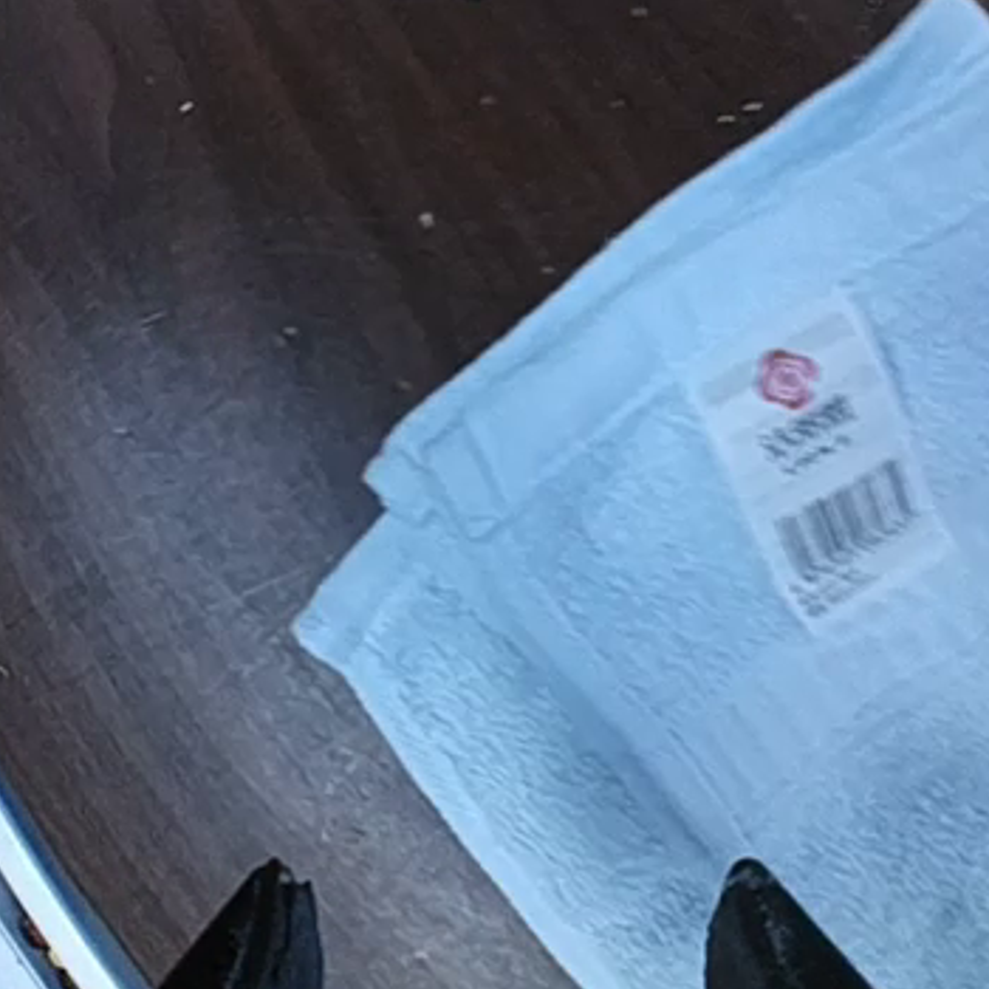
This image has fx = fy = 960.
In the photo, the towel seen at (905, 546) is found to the right of the gripper.
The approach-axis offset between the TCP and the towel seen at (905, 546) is 5.9 centimeters.
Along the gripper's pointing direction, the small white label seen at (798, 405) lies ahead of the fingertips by 7.0 centimeters.
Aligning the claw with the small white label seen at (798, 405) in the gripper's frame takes 4.6 centimeters right and 2.8 centimeters up.
